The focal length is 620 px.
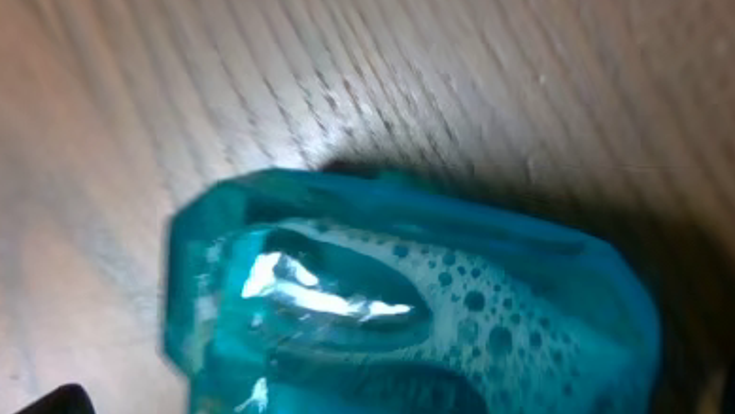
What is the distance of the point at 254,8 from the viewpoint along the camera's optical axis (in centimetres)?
12.2

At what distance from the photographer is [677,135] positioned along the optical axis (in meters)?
0.093

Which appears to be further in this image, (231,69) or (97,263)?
(97,263)

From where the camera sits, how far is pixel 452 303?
84mm

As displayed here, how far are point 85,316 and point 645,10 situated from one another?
0.468 ft

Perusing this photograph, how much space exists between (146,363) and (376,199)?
8.6 centimetres

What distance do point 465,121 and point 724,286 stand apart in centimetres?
4.9

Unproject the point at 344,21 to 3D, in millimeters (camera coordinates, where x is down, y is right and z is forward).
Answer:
(-35, -4, 114)

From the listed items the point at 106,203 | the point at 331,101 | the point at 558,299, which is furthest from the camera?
the point at 106,203

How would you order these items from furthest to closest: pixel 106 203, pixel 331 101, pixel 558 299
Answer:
pixel 106 203, pixel 331 101, pixel 558 299

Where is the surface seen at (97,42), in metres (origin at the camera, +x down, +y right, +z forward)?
(-0.037, -0.061, 0.141)

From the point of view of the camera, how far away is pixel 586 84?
9.7cm

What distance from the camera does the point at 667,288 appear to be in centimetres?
9.7

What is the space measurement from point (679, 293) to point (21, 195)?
15.3cm

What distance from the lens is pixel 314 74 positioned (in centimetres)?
11.8

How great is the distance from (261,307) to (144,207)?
62 millimetres

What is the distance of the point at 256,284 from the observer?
94 mm

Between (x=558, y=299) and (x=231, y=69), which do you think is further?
(x=231, y=69)

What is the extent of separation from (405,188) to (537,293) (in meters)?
0.038

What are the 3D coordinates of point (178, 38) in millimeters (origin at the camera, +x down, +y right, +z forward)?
(-36, -40, 131)

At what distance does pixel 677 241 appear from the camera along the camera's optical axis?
0.313ft

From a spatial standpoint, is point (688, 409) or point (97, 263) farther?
point (97, 263)

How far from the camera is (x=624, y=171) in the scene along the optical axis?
9.7 cm
